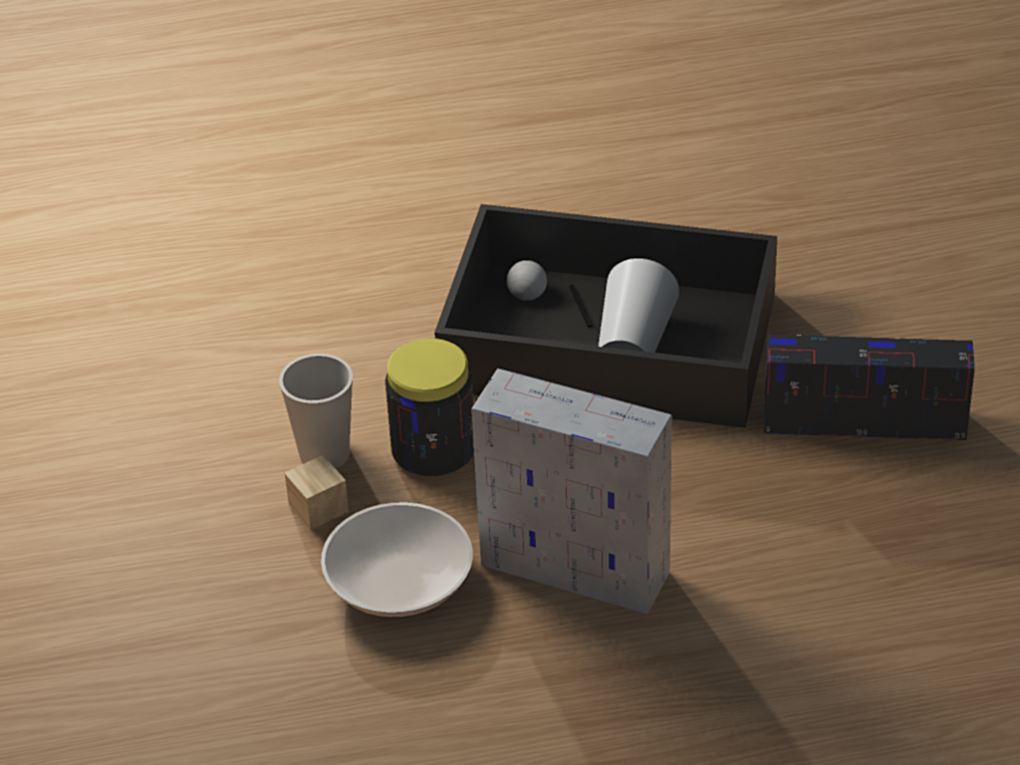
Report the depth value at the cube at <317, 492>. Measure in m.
2.32 metres

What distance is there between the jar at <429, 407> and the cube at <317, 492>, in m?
0.13 metres

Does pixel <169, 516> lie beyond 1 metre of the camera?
yes

